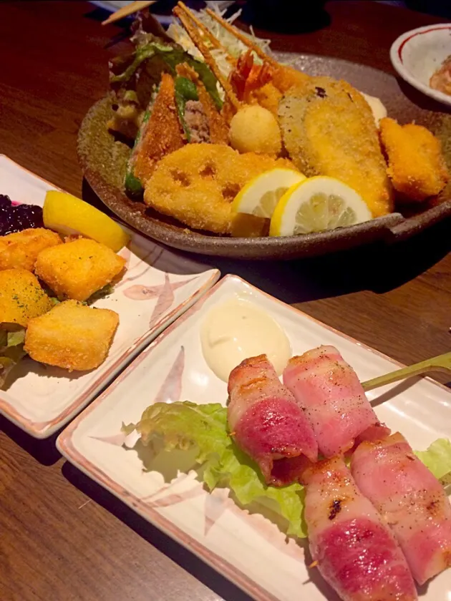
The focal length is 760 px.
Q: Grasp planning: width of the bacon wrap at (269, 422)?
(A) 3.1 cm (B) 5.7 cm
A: A
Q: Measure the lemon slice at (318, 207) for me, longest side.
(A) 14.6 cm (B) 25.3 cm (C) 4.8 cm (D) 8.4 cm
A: C
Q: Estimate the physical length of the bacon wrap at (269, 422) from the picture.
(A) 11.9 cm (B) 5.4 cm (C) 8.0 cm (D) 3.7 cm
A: B
